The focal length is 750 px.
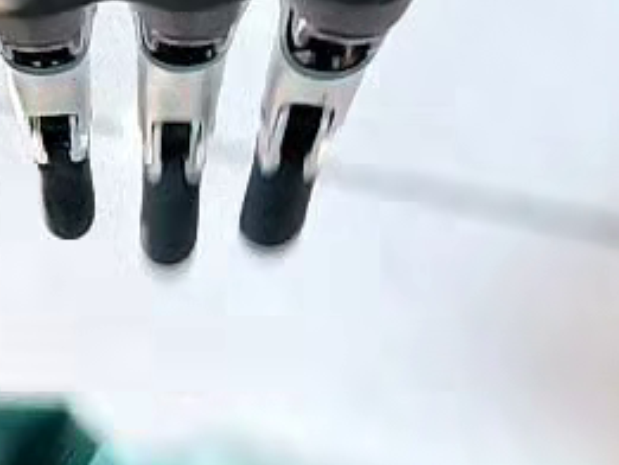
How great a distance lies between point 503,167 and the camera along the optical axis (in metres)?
0.43

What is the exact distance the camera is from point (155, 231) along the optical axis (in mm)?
192

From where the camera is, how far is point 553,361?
45.0 centimetres

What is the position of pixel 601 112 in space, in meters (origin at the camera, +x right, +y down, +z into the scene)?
(0.130, -0.051, 0.416)

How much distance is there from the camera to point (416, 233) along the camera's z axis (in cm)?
45.3

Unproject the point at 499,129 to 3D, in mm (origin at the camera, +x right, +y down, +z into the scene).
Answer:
(89, -48, 429)

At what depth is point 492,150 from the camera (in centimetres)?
43.4

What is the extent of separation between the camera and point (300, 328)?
48.1cm

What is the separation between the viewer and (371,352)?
18.65 inches

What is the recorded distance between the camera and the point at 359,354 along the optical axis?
476mm

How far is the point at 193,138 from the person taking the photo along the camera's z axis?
0.17 metres
